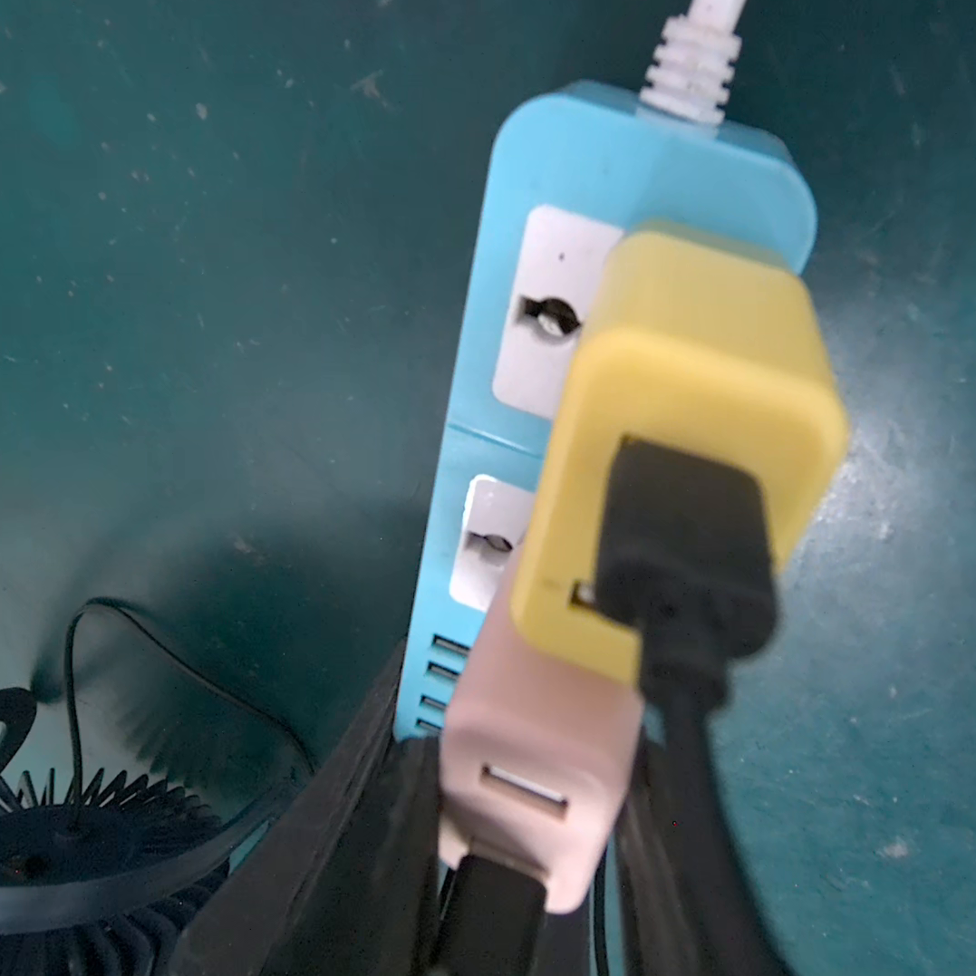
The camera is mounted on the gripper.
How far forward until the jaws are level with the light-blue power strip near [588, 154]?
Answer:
It's 3.2 cm.
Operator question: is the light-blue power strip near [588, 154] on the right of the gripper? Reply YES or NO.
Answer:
YES
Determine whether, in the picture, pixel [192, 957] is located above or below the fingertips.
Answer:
In the picture, pixel [192, 957] is below the fingertips.
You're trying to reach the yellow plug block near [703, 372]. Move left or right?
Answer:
The answer is right.
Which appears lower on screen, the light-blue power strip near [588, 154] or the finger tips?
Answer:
The finger tips are lower in the camera image.
